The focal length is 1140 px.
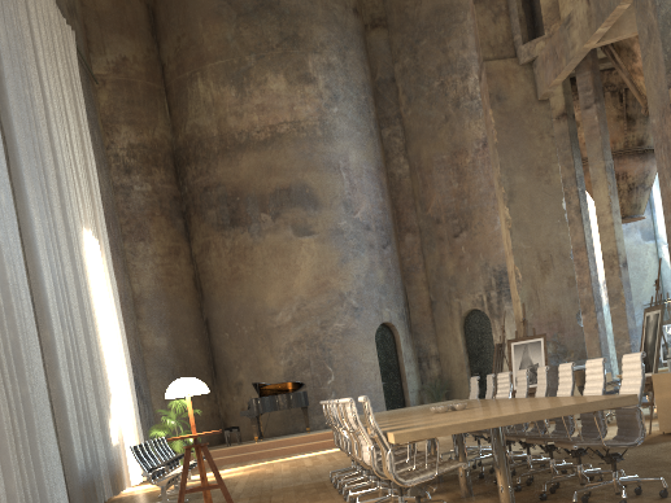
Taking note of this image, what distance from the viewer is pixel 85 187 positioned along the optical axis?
2079 centimetres

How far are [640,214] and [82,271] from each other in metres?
11.2

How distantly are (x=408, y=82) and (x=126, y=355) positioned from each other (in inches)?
432

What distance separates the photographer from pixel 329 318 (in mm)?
26783

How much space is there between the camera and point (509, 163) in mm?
20806

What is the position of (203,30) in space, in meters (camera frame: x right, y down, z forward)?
(-2.95, -4.91, 27.85)

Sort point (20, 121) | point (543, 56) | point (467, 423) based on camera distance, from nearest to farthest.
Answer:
1. point (467, 423)
2. point (20, 121)
3. point (543, 56)

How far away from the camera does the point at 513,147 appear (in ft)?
68.4

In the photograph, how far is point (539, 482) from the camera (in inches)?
389

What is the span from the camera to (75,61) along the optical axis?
23.2 metres

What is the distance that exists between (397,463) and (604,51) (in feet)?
39.6

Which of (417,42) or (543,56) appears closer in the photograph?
(543,56)

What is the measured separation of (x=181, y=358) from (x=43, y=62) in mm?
9987

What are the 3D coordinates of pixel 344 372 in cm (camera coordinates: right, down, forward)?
(20, 280, 2666)

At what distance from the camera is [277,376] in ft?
87.6

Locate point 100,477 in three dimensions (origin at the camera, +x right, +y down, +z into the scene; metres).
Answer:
(-3.34, 3.20, 16.26)

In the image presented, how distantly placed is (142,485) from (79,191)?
17.3 feet

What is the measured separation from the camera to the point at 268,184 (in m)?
27.1

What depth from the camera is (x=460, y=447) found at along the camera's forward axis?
9736 millimetres

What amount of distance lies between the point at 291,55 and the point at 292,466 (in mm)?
11582

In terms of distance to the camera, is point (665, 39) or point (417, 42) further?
point (417, 42)

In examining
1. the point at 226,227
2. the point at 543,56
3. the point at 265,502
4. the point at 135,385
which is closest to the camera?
the point at 265,502
